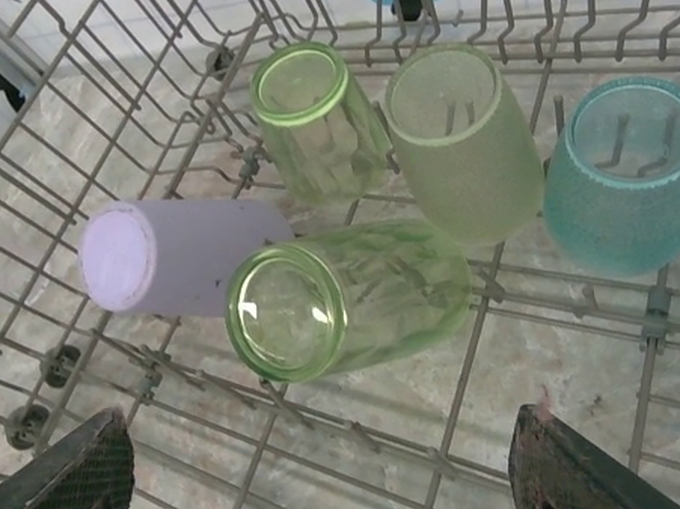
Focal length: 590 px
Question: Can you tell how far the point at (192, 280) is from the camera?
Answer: 32.2 centimetres

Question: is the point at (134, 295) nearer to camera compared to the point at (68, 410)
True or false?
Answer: true

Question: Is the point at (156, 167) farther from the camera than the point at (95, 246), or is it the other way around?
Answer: the point at (156, 167)

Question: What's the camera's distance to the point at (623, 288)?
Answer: 36.5 centimetres

